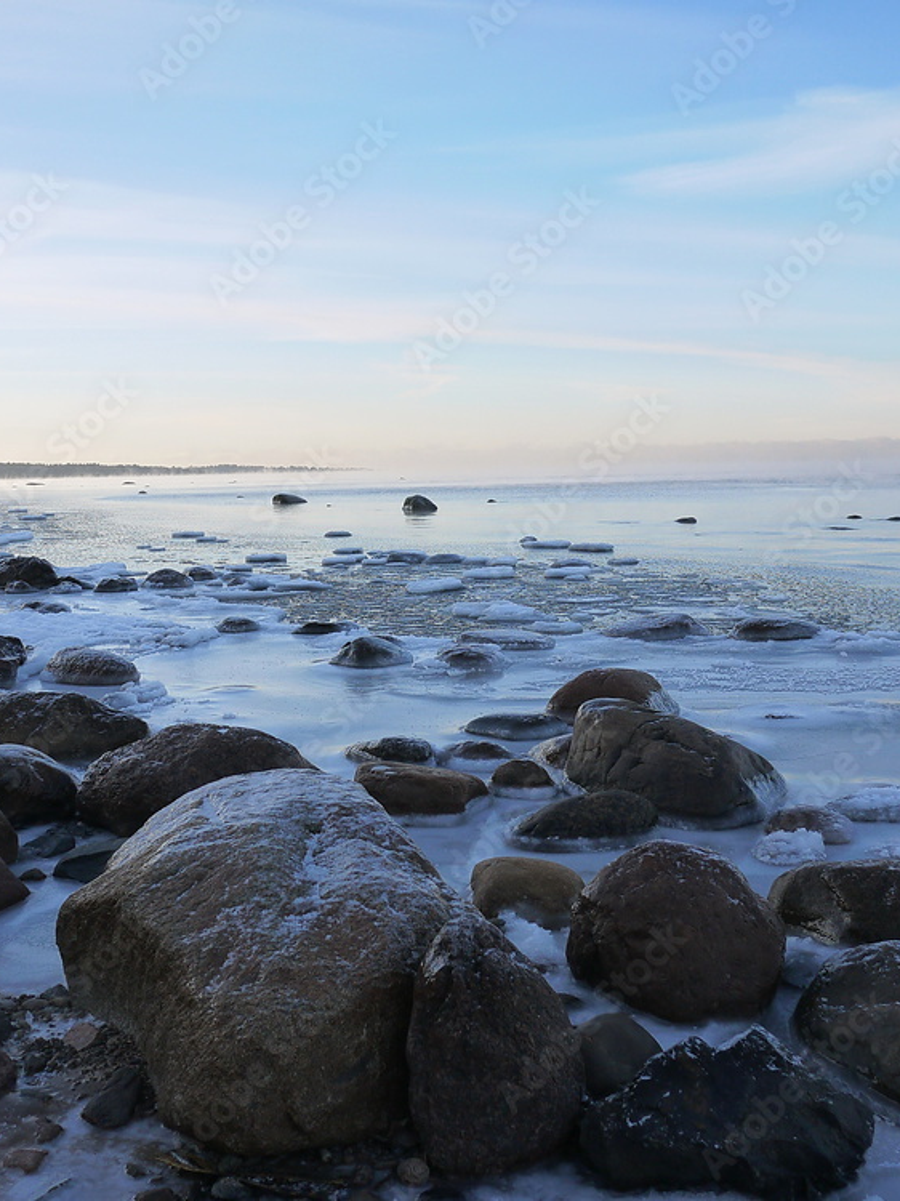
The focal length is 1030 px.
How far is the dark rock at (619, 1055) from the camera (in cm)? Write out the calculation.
Opposite edges: (605, 1013), (605, 1096)
Physical size ~ 21.2 cm
Size in the image = 1096 - 1013 = 83 px
Depth = focal length * physical size / size in the image = 1030 * 21.2 / 83 = 263.1 cm
